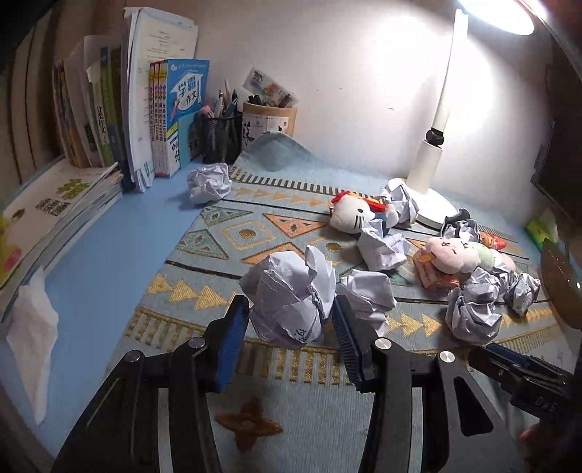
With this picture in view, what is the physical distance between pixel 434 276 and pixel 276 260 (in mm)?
190

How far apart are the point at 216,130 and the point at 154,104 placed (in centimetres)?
12.8

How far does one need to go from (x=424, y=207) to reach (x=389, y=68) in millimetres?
273

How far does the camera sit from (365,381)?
61mm

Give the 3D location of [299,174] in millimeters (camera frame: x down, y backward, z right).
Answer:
(-122, -384, 19)

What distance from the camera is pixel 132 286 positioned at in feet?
0.57

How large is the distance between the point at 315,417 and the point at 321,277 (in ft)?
0.33

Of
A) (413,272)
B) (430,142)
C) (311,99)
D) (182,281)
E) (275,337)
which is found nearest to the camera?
(275,337)

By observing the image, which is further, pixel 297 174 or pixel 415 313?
pixel 297 174

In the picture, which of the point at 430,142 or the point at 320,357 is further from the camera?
the point at 430,142

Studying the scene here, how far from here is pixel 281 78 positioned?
0.34m

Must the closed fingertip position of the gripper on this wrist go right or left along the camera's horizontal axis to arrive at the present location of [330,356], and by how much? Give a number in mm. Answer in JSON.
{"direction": "right", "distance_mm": 32}

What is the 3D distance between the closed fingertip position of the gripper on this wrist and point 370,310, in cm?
6.2

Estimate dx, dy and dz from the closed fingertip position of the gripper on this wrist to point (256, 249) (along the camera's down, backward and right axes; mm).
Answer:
(-28, -103, -33)

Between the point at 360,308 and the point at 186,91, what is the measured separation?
40.7 centimetres

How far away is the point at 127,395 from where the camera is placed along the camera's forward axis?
4.4 centimetres

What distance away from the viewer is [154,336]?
0.470 ft

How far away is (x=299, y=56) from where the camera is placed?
0.30m

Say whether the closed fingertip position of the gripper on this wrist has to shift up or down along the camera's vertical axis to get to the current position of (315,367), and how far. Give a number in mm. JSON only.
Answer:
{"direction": "down", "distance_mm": 57}

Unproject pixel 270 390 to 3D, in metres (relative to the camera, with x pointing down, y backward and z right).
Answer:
(0.101, -0.129, -0.013)

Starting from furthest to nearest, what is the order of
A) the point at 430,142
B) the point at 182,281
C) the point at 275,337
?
the point at 430,142 > the point at 182,281 > the point at 275,337

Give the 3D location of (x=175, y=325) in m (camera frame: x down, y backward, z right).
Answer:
(0.066, -0.155, -0.091)

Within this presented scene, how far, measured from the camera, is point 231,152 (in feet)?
1.27

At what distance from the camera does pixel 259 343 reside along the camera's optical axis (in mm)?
156

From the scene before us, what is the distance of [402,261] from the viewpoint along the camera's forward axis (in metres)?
0.21

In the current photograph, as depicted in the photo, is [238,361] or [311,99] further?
[311,99]

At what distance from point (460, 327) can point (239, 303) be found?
195mm
